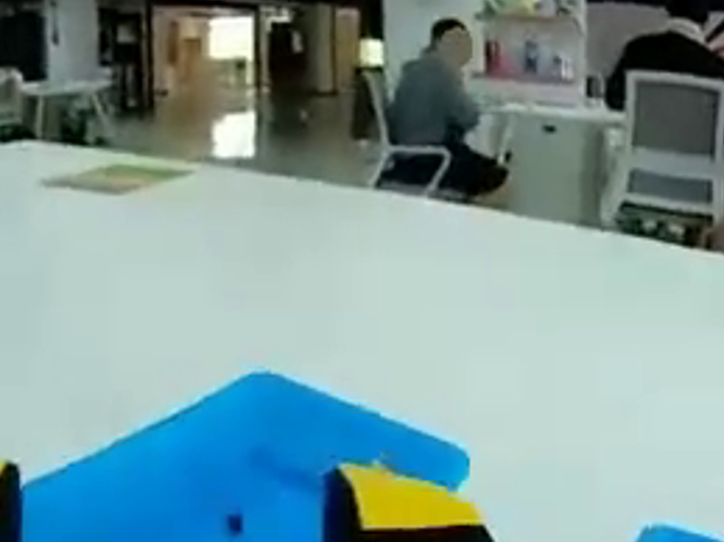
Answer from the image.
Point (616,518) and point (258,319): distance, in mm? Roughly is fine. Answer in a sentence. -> The distance is about 320 mm.
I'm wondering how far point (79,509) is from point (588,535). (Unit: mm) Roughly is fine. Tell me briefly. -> Best guess: 241 mm.
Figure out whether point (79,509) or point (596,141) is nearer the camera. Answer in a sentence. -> Point (79,509) is the nearer one.
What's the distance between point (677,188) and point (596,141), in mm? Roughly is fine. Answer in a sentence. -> My estimate is 655 mm.
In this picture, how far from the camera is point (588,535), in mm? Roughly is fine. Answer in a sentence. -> It's 268 mm away.
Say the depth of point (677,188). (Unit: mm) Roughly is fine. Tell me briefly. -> 2130 mm from the camera.
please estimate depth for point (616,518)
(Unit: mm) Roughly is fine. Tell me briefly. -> Looks like 279 mm.
